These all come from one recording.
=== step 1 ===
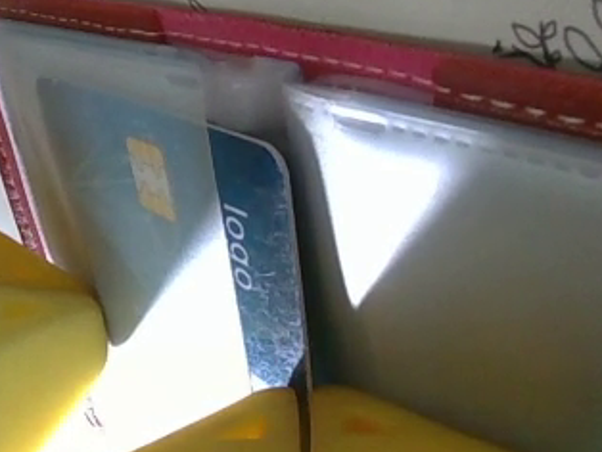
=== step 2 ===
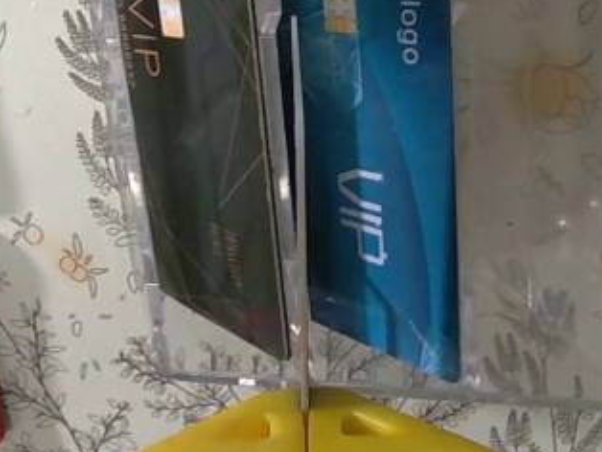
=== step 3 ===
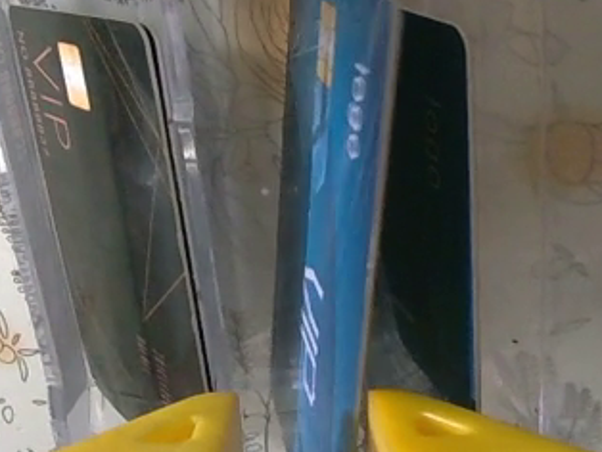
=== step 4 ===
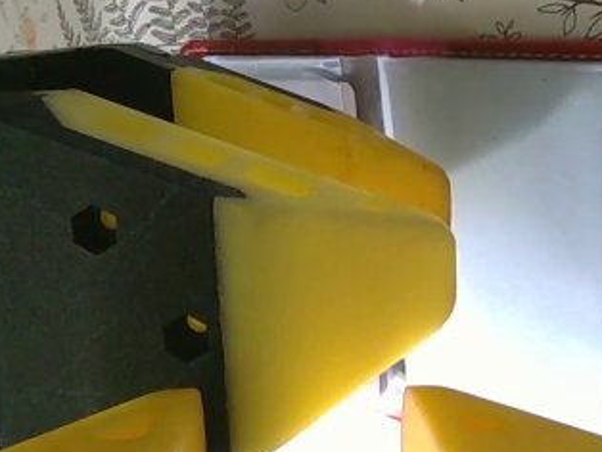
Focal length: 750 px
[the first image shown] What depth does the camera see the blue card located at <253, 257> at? 0.092 metres.
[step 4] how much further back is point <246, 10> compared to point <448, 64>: 0.054 metres.
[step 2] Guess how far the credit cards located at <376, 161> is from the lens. 0.148 metres.
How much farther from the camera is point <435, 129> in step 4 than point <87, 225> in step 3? 0.031 metres.
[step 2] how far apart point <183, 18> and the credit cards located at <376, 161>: 0.050 metres.
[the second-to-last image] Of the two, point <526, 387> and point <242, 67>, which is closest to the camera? Point <242, 67>.
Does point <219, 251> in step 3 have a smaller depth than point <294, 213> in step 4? No.
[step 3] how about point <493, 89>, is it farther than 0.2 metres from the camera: No.
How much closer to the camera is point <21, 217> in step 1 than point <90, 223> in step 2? 0.060 metres.
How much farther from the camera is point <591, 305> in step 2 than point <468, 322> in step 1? 0.132 metres.
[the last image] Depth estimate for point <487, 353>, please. 0.171 metres.
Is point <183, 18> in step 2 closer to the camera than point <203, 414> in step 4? No.
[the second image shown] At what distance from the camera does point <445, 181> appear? 0.139 metres.
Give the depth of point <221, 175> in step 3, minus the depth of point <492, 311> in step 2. -0.057 metres.
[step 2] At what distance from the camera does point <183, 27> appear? 0.153 metres.
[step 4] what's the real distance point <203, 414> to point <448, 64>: 0.095 metres.
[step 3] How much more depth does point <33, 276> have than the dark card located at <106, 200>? 0.047 metres.
